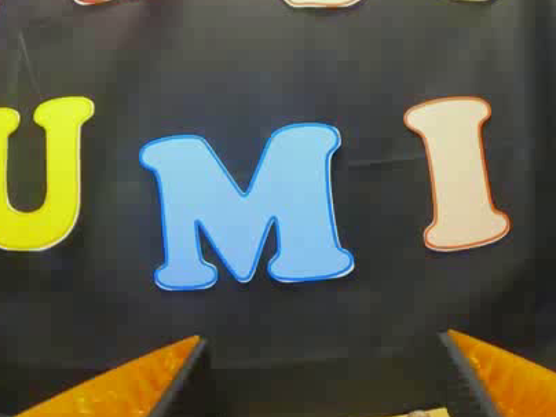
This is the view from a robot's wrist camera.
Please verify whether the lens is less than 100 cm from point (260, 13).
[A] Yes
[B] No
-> [A]
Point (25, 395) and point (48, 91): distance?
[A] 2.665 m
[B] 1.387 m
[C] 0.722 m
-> [C]
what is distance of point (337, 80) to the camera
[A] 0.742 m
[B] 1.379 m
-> [A]
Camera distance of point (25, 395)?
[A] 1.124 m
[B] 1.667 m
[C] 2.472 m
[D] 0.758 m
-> [D]
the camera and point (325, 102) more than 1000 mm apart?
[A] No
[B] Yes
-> [A]
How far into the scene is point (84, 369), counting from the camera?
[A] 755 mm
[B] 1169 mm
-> [A]
